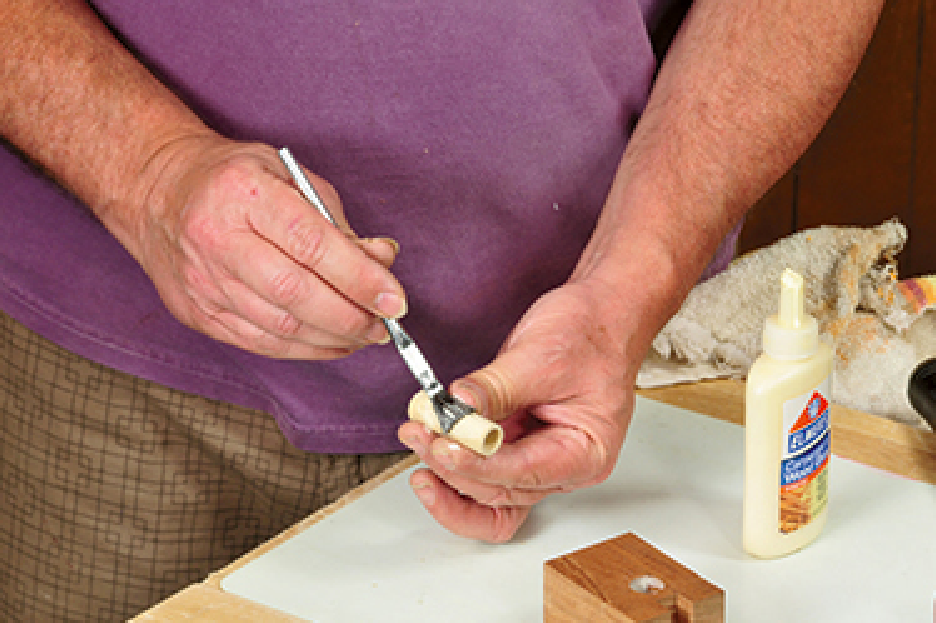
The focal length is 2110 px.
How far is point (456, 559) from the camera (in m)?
1.18
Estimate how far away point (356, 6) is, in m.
1.17
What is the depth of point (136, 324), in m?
1.30
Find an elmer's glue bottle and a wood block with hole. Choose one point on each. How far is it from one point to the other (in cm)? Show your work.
Elmer's glue bottle: pixel (787, 431), depth: about 114.4 cm
Wood block with hole: pixel (634, 619), depth: about 102.9 cm
Difference in the image plane: about 12.3 cm
Depth difference = 114.4 - 102.9 = 11.5 cm
Distance = sqrt(difference in the image plane^2 + depth difference^2) = sqrt(12.3^2 + 11.5^2) = 16.8 cm
